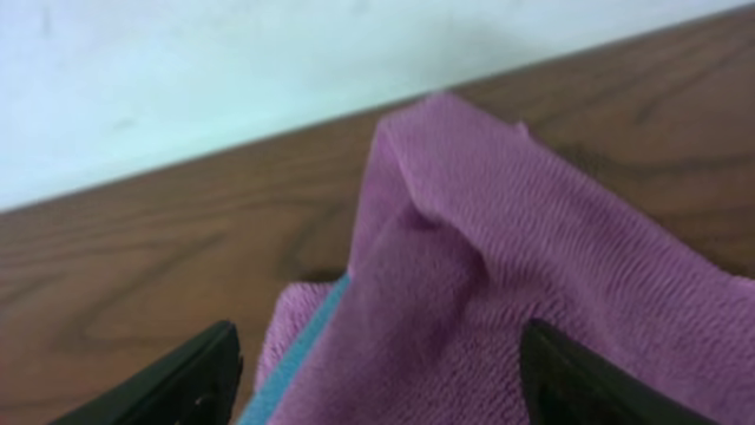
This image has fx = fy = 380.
(1) How far does the hand need to go straight ahead to be even with the cloth at <497, 243>?
Solution: Approx. 36 mm
(2) Should you shift left or right to be lined up with the cloth at <497, 243>?
Solution: Right
(3) What's the vertical misalignment between the gripper heading and the cloth at <497, 243>, seen in the wrist cam?
Solution: 11 mm up
